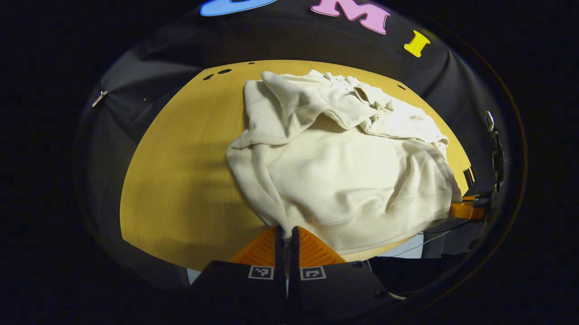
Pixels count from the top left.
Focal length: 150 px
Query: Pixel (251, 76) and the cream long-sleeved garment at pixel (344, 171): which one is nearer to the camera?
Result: cream long-sleeved garment at pixel (344, 171)
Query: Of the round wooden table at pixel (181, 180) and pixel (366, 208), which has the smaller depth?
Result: pixel (366, 208)
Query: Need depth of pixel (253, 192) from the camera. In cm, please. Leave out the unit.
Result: 15.7
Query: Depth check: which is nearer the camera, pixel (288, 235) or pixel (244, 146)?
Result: pixel (288, 235)
